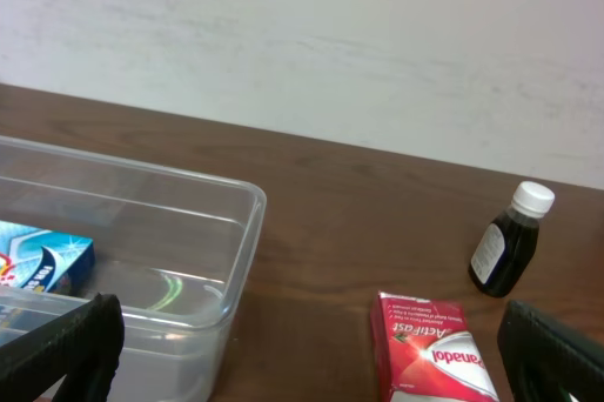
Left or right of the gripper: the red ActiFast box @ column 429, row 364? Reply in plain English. To grasp the red ActiFast box @ column 429, row 364, the jaws have to slide right.
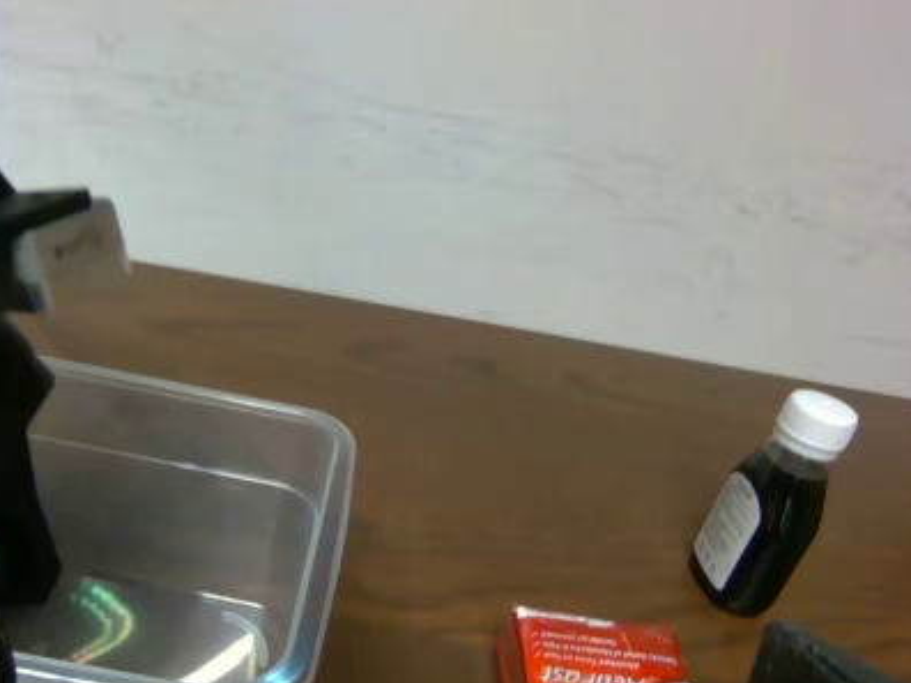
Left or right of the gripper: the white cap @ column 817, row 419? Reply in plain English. To grasp the white cap @ column 817, row 419, the jaws have to slide right.
